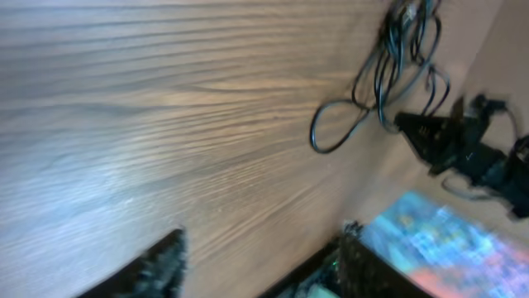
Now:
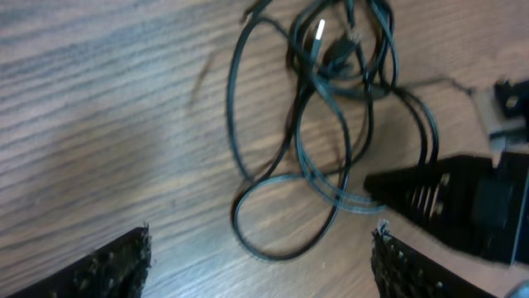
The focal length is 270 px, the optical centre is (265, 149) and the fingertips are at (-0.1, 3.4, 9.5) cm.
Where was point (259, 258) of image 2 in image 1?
[311, 149]
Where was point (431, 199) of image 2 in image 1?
[431, 137]
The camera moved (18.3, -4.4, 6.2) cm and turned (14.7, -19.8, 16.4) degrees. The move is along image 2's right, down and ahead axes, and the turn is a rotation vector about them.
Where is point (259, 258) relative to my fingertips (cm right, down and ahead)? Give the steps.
In image 1: (311, 149)
Lens distortion: small
Without the rotation = (311, 149) rotated by (-14.7, 19.8, -16.4) degrees = (428, 194)
Disparity in x = 428 − 259 = 169 px
Pixels from centre = 428 − 265 = 163 px
Depth = (focal length × move right − pixels from centre × move ahead) ÷ disparity = (270 × 18.3 − 163 × 6.2) ÷ 169 = (4941 − 1010.6) ÷ 169 = 3930.4 ÷ 169 = 23.3 cm
Right of the camera = (x − centre x) × depth ÷ focal length = (259 − 265) × 23.3 ÷ 270 = -0.5 cm
Down from the camera = (y − centre y) × depth ÷ focal length = (258 − 149) × 23.3 ÷ 270 = 9.4 cm
Offset = (right, down, depth) − fingertips = (-0.5, 9.4, 23.3) − (-0.1, 3.4, 9.5) = (-0.4, 6.0, 13.8) cm
Between the fingers? no
